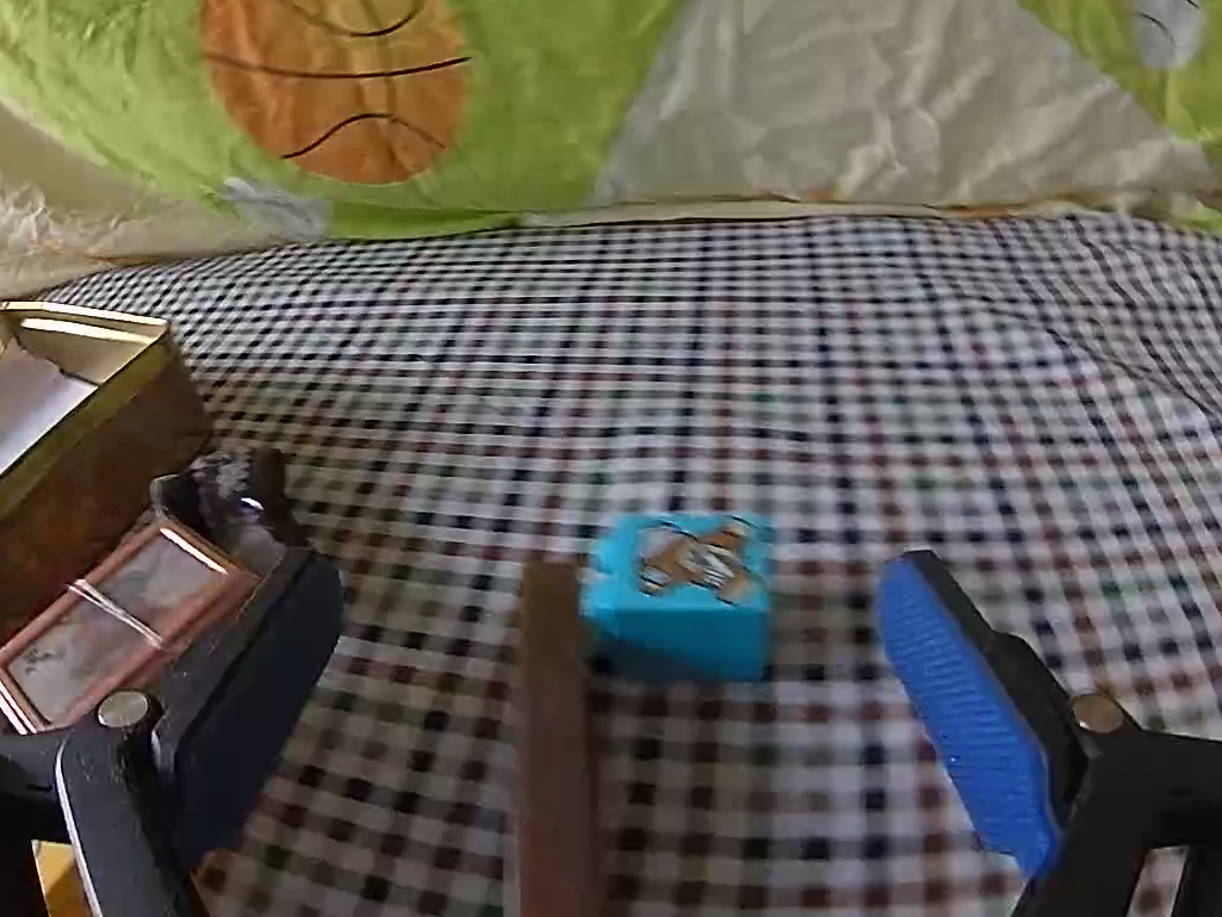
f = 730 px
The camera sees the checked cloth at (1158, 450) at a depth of 8.5 inches.
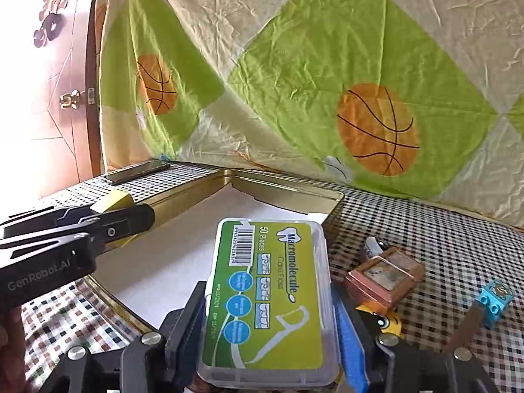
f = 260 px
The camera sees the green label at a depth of 3.7 inches.
